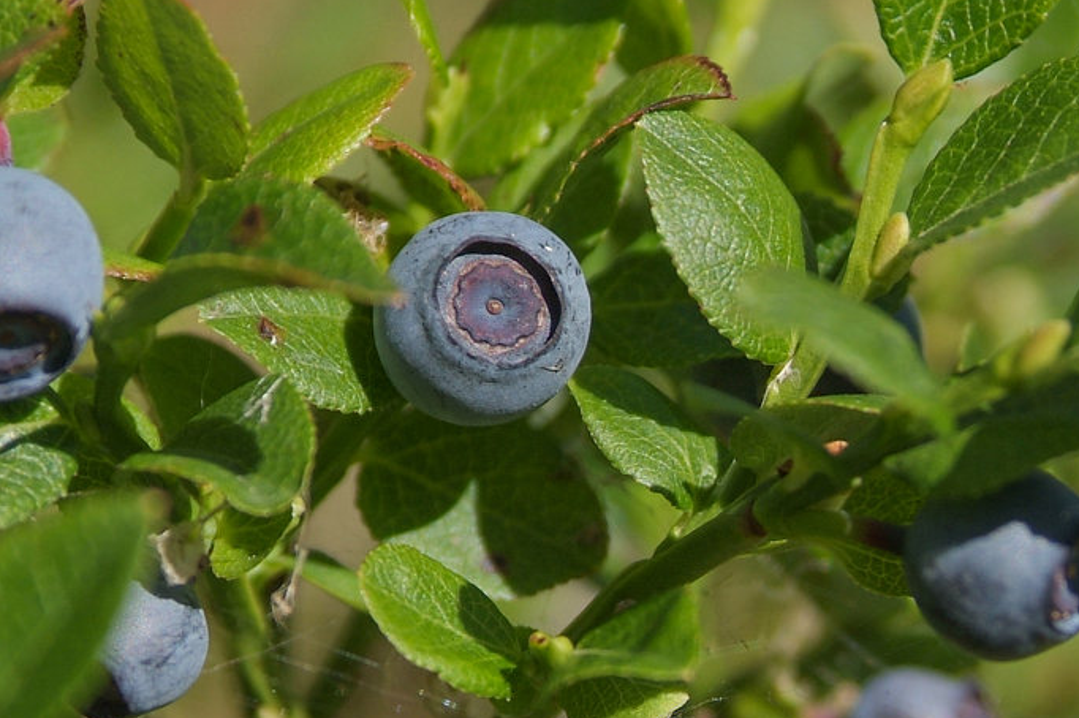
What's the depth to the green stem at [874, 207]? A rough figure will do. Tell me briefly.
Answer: The green stem at [874, 207] has a depth from the camera of 0.10m.
